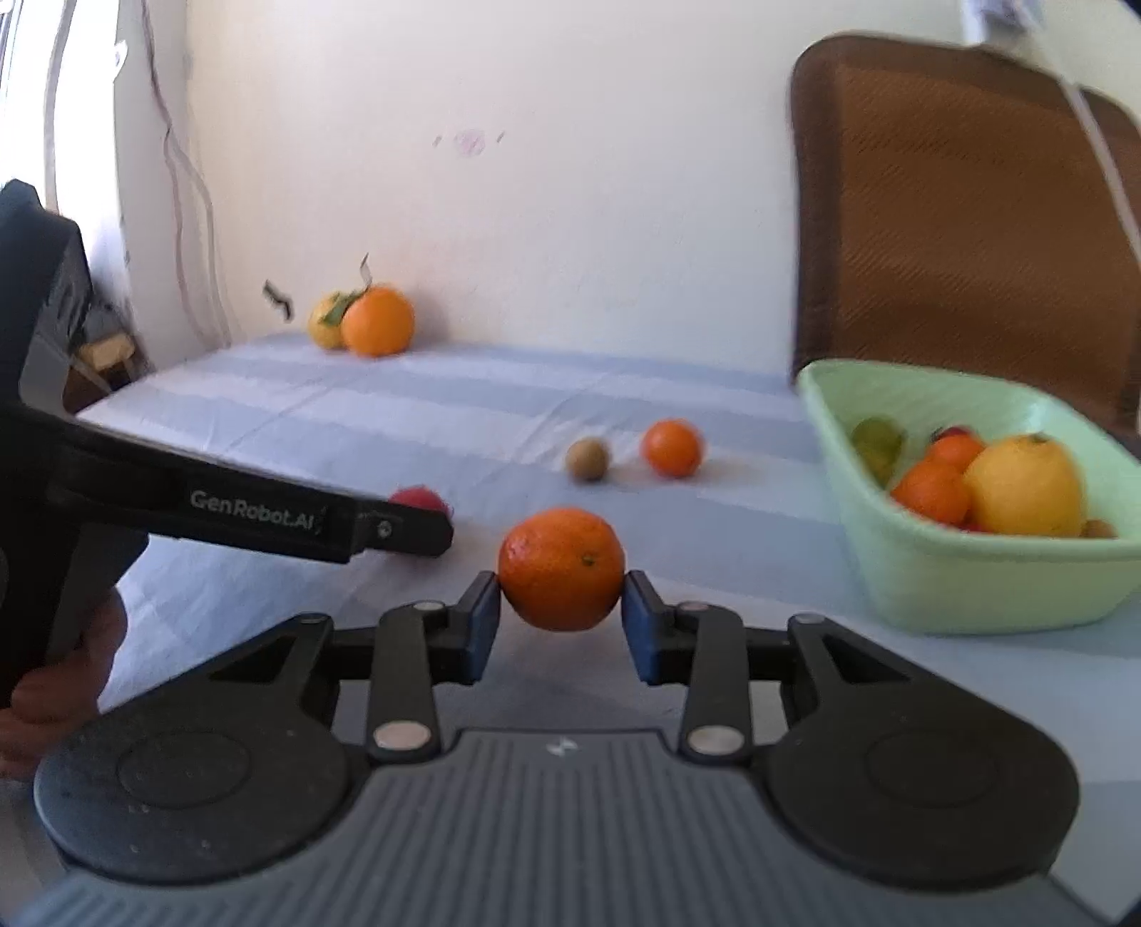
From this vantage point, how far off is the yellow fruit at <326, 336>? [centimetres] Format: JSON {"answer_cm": 54.2}
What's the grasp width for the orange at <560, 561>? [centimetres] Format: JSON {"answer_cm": 3.2}
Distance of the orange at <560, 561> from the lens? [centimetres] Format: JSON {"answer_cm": 12.4}
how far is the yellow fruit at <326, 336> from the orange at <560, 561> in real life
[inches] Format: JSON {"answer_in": 20.4}
